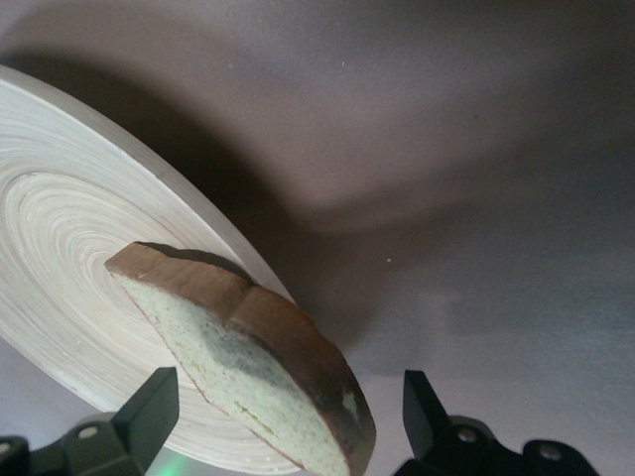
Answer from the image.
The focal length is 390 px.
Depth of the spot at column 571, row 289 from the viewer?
14.6 centimeters

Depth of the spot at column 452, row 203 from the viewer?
14.4 centimeters

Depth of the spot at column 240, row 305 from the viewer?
13.5 centimeters

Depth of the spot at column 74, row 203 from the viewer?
21.4 centimeters

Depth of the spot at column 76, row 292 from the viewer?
28.1 centimeters

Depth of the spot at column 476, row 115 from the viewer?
12.4 centimeters

